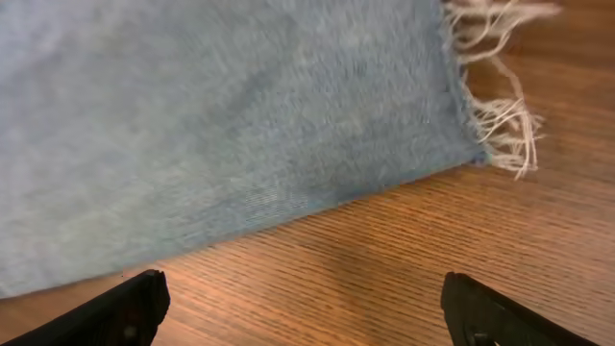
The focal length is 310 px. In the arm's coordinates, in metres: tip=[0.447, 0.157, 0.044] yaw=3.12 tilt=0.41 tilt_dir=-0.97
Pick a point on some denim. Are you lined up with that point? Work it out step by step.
Denim: at (212, 114)
Spot straight below the gripper: (332, 235)
Gap right in the image ~ -0.061 m
Gap up in the image ~ 0.057 m
Image right, in the arm's axes = (cos(yaw), sin(yaw)) = (cos(3.12), sin(3.12)) = (-1.000, 0.022)
Image up, in the arm's axes = (-sin(yaw), cos(yaw)) = (-0.022, -1.000)
Move = gap right * image right + gap up * image up = -0.061 * (-1.000, 0.022) + 0.057 * (-0.022, -1.000) = (0.060, -0.058) m
New position = tip + move = (0.447, 0.157) + (0.060, -0.058) = (0.507, 0.099) m
Length of the move = sqrt(0.060**2 + (-0.058)**2) = 0.083 m
Lined up (within 0.02 m)? 0.083 >= 0.02, so no
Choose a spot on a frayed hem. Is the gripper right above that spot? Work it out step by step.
Frayed hem: at (485, 106)
Spot straight below the gripper: (332, 235)
Gap right in the image ~ 0.061 m
Gap up in the image ~ 0.058 m
Image right, in the arm's axes = (cos(yaw), sin(yaw)) = (cos(3.12), sin(3.12)) = (-1.000, 0.022)
Image up, in the arm's axes = (-sin(yaw), cos(yaw)) = (-0.022, -1.000)
Move = gap right * image right + gap up * image up = 0.061 * (-1.000, 0.022) + 0.058 * (-0.022, -1.000) = (-0.062, -0.057) m
New position = tip + move = (0.447, 0.157) + (-0.062, -0.057) = (0.385, 0.100) m
Length of the move = sqrt((-0.062)**2 + (-0.057)**2) = 0.084 m
Lined up (within 0.02 m)? 0.084 >= 0.02, so no
